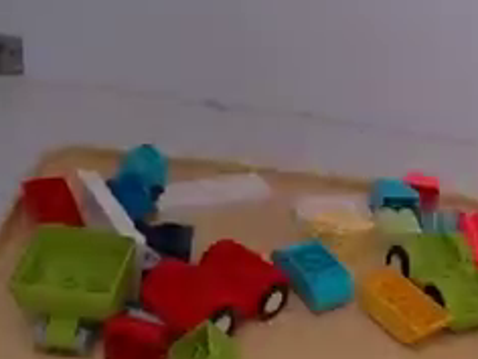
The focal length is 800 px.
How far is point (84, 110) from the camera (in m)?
0.739
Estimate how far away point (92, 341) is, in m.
0.493
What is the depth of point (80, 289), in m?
0.496
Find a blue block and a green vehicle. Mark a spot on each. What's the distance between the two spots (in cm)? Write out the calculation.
Blue block: pixel (323, 282), depth ≈ 55.3 cm
Green vehicle: pixel (69, 282), depth ≈ 49.8 cm
Offset across the image ≈ 15.8 cm
Depth offset = 55.3 − 49.8 = 5.5 cm
Straight-line distance = √(offset across the image² + depth offset²) = √(15.8² + 5.5²) = 16.7 cm
